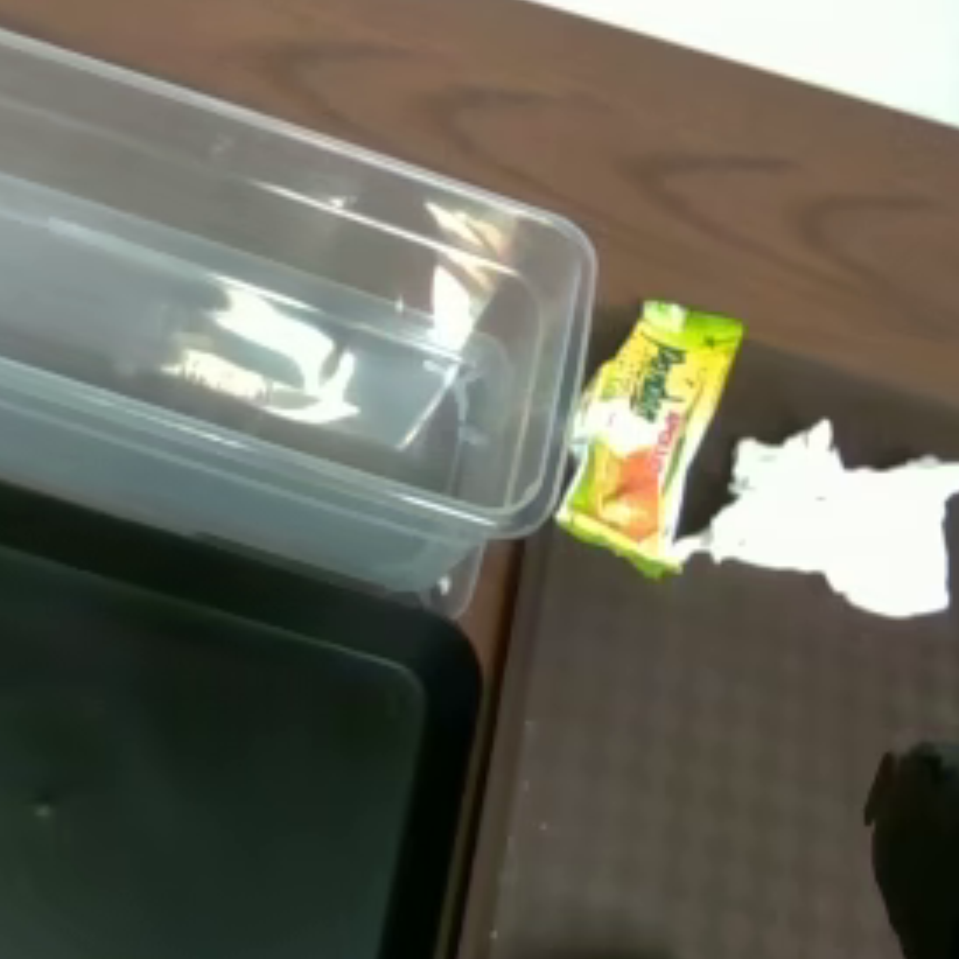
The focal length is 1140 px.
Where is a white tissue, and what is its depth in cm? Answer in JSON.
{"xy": [824, 519], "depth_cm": 48.0}
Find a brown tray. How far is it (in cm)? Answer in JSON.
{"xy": [715, 698], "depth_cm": 45.4}
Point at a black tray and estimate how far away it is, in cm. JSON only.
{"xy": [124, 733], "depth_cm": 40.2}
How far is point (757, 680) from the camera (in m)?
0.461
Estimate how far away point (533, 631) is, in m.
0.449
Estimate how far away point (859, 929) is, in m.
0.421
